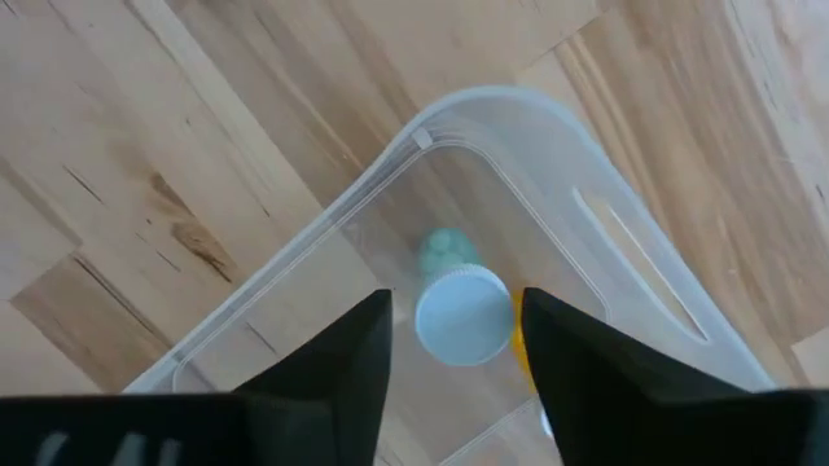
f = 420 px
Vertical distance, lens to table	166 millimetres
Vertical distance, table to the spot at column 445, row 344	68 millimetres
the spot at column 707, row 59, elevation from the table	0 millimetres
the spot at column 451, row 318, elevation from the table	68 millimetres
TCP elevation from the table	65 millimetres
